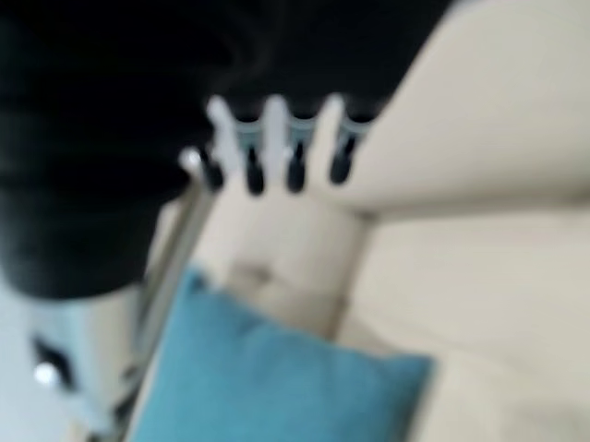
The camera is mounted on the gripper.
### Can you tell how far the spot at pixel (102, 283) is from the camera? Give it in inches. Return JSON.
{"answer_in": 3.8}

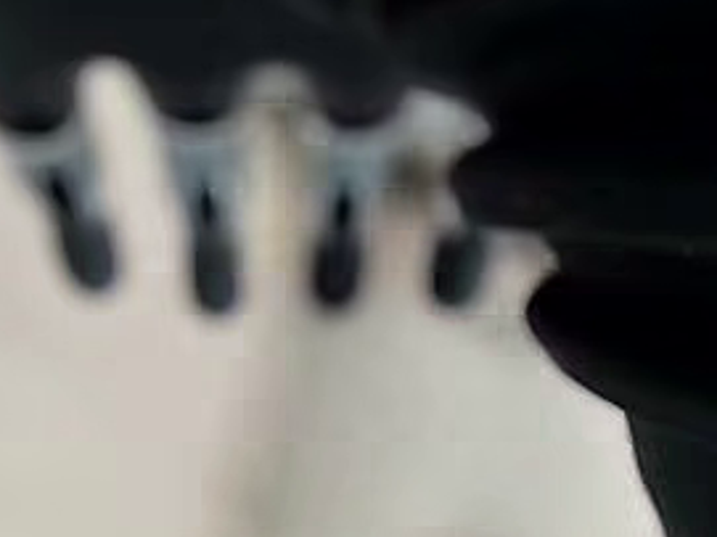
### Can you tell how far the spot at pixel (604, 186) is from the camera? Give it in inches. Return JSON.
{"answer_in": 3.0}

